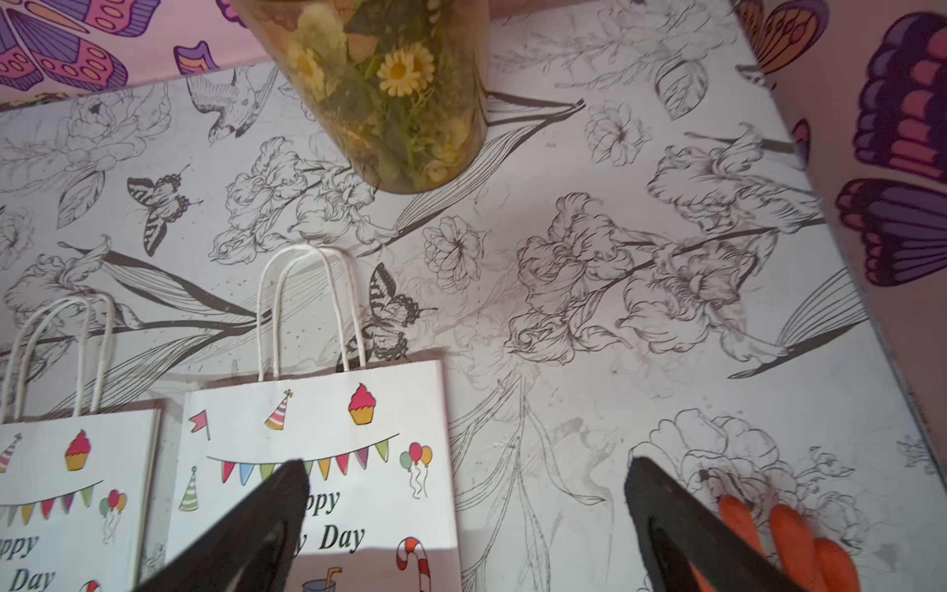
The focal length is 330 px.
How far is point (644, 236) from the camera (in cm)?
27.3
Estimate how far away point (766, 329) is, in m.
0.24
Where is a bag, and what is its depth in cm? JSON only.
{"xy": [363, 422], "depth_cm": 25.4}
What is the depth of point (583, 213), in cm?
28.5
